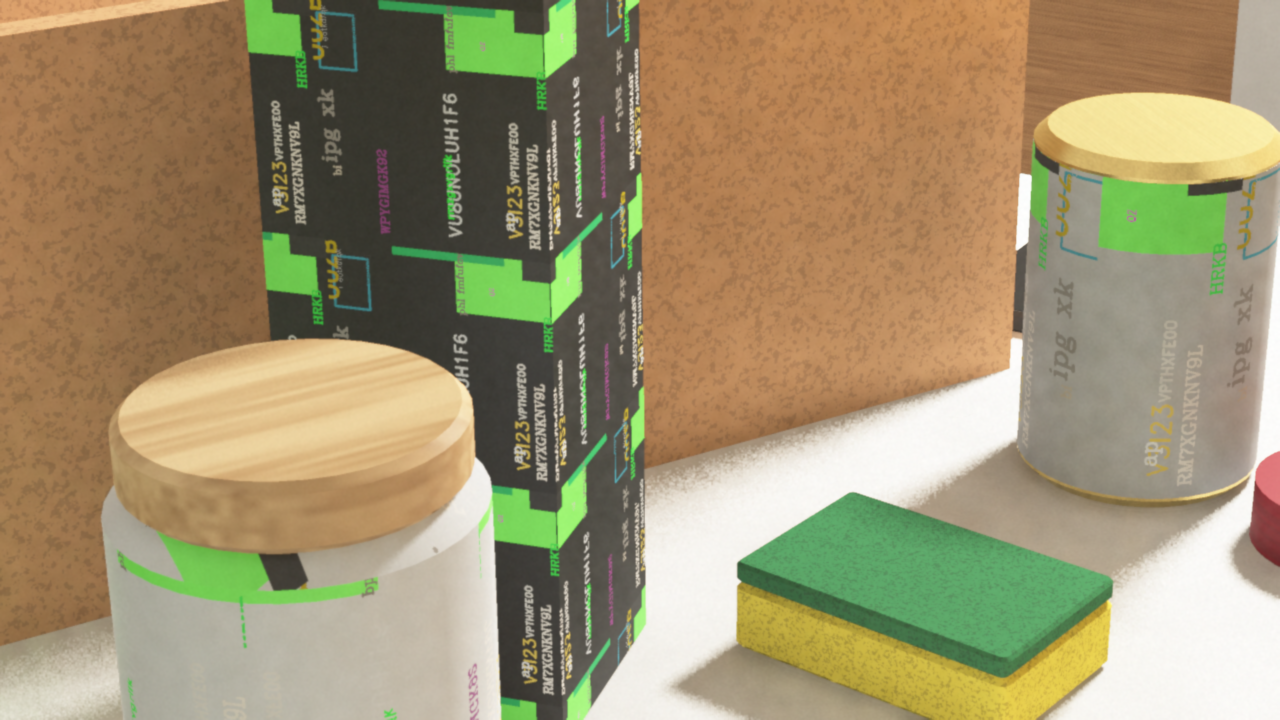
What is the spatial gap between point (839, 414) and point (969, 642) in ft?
0.645

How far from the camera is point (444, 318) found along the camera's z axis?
59.4 cm

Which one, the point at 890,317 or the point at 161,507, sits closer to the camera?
the point at 161,507

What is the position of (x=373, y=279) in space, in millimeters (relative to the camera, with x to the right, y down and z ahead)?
(-64, -19, 596)

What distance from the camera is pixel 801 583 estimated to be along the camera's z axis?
657 mm

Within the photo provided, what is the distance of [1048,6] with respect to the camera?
13.511 feet

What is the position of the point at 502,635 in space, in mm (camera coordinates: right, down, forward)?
(-34, 69, 624)

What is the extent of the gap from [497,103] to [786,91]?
0.209 m

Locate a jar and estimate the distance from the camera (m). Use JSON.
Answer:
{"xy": [301, 539], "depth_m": 0.459}

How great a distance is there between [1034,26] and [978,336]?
3.259 metres

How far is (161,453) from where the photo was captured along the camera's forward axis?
0.468 m

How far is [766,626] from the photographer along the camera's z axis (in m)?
0.668

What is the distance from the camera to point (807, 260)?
30.98 inches

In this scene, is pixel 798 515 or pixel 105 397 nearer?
pixel 105 397

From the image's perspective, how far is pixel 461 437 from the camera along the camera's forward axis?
1.570 ft

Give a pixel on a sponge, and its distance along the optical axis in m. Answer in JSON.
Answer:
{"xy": [923, 612], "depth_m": 0.642}

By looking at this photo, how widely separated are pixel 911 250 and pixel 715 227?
3.11 inches

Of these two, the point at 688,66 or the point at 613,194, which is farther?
the point at 688,66

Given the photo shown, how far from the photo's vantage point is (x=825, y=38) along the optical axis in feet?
2.496
